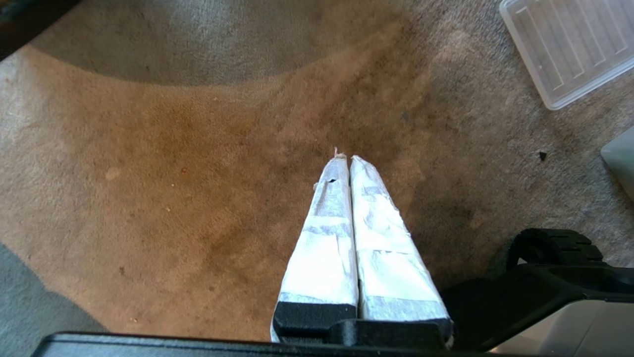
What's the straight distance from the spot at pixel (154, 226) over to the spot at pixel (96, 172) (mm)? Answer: Roughly 131 millimeters.
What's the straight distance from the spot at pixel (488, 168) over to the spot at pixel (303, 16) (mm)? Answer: Roughly 376 millimeters.
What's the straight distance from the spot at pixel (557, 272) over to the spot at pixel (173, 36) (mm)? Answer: Roughly 597 millimeters.
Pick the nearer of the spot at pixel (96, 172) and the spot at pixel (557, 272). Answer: The spot at pixel (557, 272).
